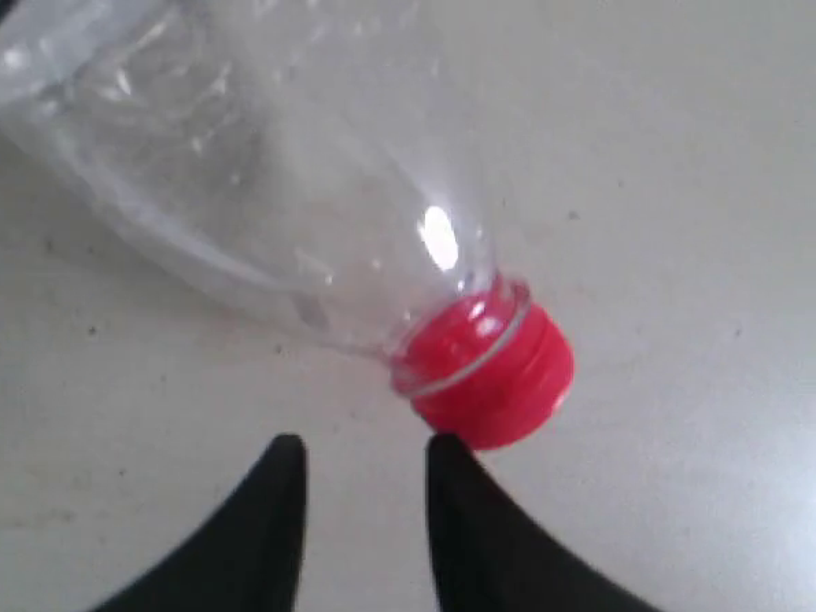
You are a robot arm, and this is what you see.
side shift to align with the red cap at 494,356 (cm):
right 1.9
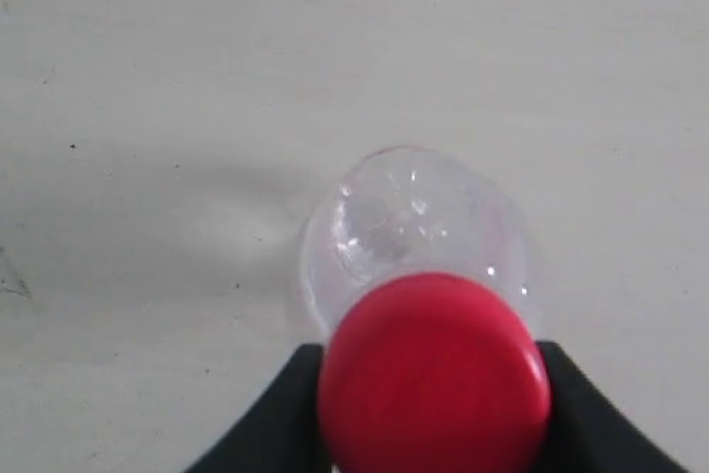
side shift to align with the red cap at 436,392 (cm):
left 0.1
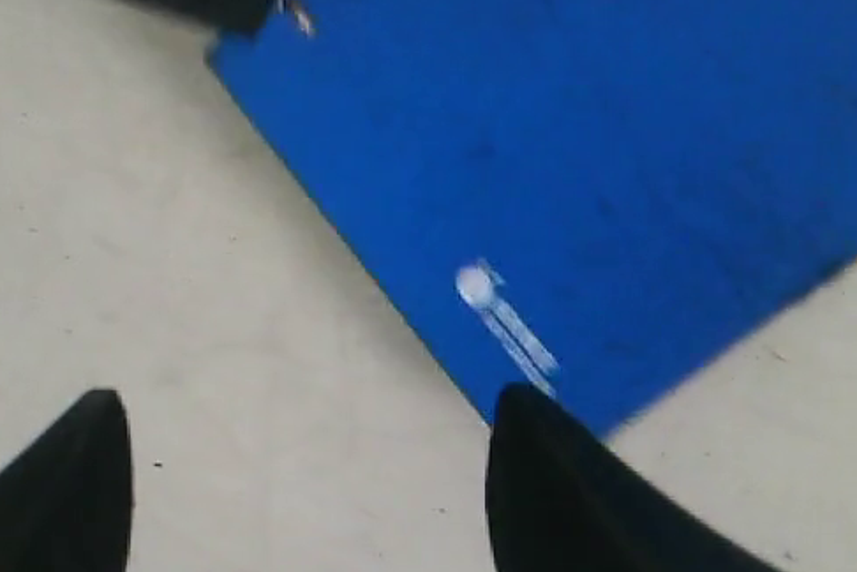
side shift to align with the binder at 561,67 (cm):
right 5.3
